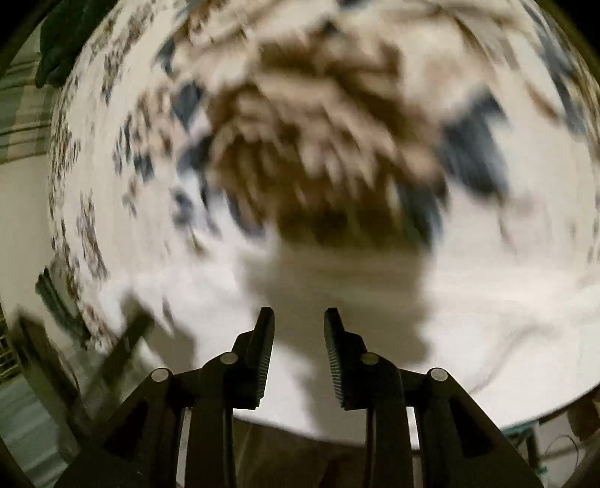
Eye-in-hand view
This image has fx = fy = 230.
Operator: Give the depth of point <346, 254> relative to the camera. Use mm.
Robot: About 207 mm.
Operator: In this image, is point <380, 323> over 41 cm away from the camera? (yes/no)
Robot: No.
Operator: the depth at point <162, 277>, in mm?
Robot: About 310 mm.
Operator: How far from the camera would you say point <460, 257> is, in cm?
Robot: About 17.3 cm.
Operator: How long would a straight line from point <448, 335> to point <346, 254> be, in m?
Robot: About 0.148 m.
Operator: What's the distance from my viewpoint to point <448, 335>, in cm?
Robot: About 20.1 cm.
